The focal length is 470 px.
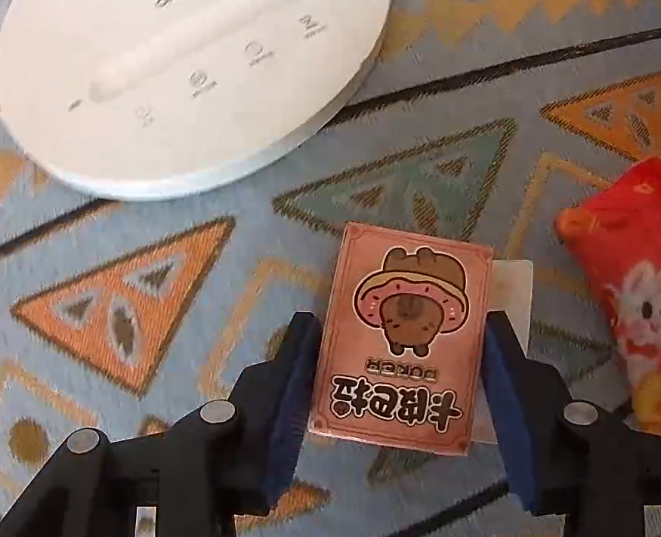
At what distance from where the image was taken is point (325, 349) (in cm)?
11.9

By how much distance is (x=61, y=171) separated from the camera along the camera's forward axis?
13.5 cm

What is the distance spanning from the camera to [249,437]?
0.081 meters

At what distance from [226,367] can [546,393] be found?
9.4 cm

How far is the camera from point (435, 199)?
0.151 m

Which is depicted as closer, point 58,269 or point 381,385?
point 381,385

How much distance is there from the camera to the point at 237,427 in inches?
3.21

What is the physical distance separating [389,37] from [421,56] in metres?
0.015

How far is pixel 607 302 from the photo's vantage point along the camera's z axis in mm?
132

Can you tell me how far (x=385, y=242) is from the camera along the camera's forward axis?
12.4cm

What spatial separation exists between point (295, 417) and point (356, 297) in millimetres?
37

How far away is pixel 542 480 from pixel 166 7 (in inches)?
7.12

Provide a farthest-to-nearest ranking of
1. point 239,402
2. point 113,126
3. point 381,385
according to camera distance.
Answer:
point 113,126 → point 381,385 → point 239,402

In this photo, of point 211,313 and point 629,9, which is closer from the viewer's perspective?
point 211,313

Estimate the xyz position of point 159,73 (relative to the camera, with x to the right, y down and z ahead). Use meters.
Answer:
(-0.060, -0.063, 0.140)

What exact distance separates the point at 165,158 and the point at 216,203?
0.076 ft

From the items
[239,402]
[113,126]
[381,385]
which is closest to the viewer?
[239,402]

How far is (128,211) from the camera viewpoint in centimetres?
14.9

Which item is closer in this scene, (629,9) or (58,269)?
(58,269)

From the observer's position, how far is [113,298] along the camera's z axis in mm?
144

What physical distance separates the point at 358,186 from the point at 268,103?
0.040 m

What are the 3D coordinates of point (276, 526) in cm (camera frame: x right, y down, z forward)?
(-1.9, 8.2, 13.2)

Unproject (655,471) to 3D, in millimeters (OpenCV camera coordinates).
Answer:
(54, 38, 61)
